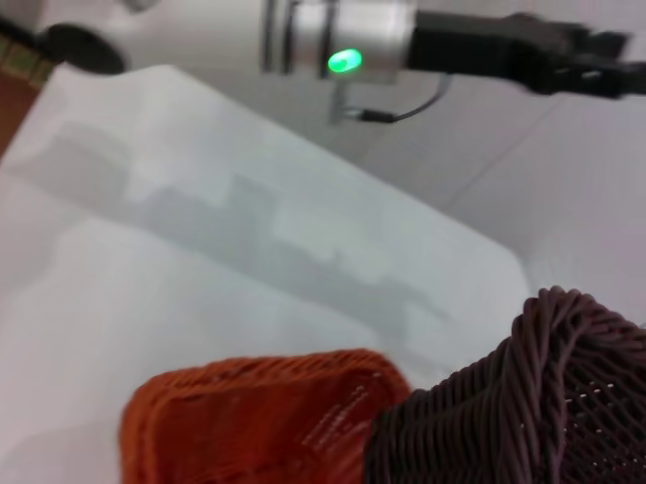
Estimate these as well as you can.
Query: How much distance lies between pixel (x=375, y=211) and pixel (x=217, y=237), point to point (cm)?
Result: 22.8 centimetres.
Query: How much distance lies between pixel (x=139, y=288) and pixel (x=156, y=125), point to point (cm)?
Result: 18.7 centimetres.
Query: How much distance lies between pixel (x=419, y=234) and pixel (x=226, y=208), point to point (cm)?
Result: 26.0 centimetres.
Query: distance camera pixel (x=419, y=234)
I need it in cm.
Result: 72.1 centimetres.
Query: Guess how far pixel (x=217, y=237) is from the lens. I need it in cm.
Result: 52.6 centimetres.
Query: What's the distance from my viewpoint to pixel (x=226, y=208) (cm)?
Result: 55.5 centimetres.
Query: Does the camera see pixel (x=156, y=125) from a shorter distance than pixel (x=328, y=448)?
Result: No.
